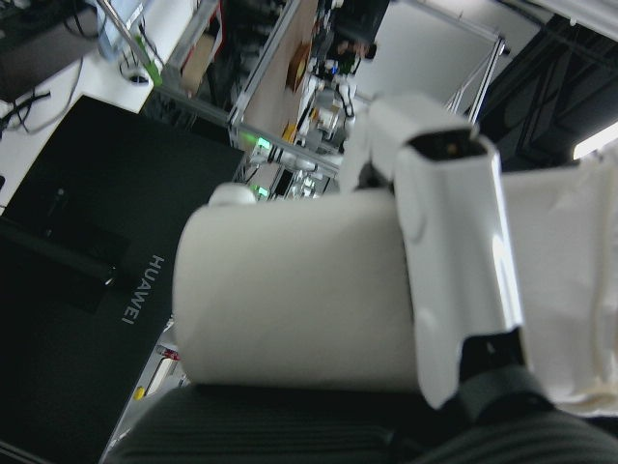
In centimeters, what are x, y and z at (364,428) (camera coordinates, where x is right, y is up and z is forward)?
(1.2, -4.1, 9.6)

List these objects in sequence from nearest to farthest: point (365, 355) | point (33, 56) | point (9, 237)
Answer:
point (365, 355)
point (9, 237)
point (33, 56)

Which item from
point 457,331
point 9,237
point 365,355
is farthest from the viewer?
point 9,237

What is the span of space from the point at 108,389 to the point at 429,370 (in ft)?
2.054

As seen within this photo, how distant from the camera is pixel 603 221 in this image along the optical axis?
9.9cm

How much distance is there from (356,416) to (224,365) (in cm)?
3.4

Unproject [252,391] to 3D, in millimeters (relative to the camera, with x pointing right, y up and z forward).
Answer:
(-15, -39, 113)

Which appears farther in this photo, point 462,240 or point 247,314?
point 247,314

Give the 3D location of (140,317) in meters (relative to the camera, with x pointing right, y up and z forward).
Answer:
(-0.244, -0.117, 0.644)

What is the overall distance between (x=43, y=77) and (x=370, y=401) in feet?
3.037

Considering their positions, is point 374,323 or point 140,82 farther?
point 140,82

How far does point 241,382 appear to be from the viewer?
0.368ft

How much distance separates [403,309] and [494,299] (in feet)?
0.084

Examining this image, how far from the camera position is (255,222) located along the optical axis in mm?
118

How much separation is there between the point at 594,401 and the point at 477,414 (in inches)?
1.66

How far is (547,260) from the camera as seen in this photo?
3.96 inches

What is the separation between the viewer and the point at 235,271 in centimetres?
11.1

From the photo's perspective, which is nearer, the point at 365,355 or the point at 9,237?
the point at 365,355

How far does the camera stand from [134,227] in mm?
682

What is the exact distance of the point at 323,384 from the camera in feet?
0.357

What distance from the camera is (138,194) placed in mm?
700

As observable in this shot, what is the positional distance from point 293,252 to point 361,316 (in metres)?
0.023

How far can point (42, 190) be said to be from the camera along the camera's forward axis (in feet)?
2.245
